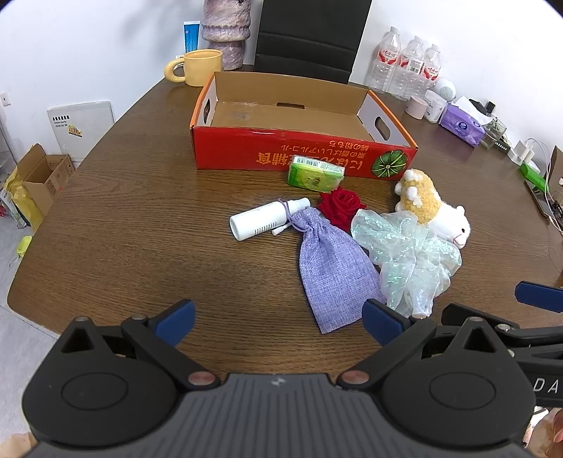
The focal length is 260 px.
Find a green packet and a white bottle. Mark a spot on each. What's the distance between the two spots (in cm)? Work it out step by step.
Green packet: at (317, 175), depth ≈ 32.1 cm
White bottle: at (411, 59), depth ≈ 57.0 cm
Difference in the image plane ≈ 55.8 cm
Depth difference = 57.0 - 32.1 = 24.9 cm
Distance = √(difference in the image plane² + depth difference²) = √(55.8² + 24.9²) = 61.1 cm
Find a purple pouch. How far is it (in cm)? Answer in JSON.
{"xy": [454, 119], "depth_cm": 58.5}
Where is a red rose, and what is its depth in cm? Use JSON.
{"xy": [339, 205], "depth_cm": 30.0}
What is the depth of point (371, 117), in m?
0.48
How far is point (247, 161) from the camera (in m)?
0.35
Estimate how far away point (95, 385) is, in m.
0.05
